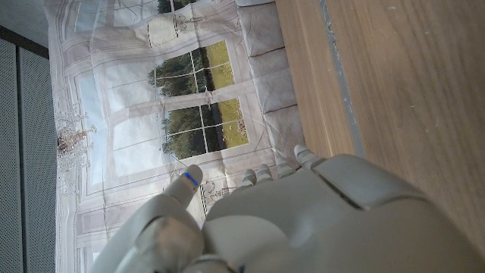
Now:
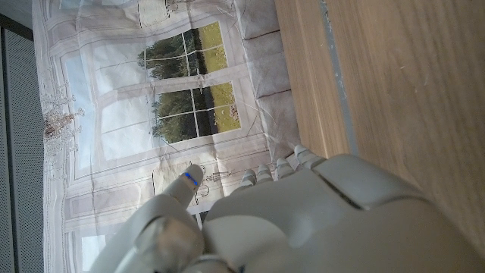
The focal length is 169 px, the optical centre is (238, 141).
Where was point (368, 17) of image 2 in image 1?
[377, 53]
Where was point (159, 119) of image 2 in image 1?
[169, 136]
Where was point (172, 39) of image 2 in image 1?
[180, 58]
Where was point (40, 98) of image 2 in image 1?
[54, 116]
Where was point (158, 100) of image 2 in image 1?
[167, 117]
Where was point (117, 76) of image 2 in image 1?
[128, 94]
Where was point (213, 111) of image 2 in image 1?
[221, 127]
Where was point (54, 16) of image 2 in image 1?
[69, 38]
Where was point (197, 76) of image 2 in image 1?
[205, 92]
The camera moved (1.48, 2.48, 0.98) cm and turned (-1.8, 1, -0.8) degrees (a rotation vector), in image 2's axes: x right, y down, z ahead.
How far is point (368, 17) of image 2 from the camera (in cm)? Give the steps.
Same point in image 1: (377, 53)
Lens distortion: small, but non-square pixels can throw off triangulation
Estimated depth ≈ 16.6 cm
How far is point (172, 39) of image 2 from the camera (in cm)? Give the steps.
Same point in image 1: (180, 58)
Lens distortion: small, but non-square pixels can throw off triangulation
Estimated depth ≈ 56.3 cm
